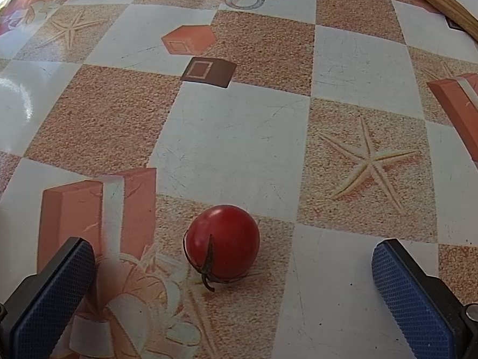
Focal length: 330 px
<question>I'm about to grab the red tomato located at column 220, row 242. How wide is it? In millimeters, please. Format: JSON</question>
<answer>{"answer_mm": 24}</answer>
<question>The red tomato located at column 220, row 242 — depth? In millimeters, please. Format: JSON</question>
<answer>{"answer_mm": 96}</answer>
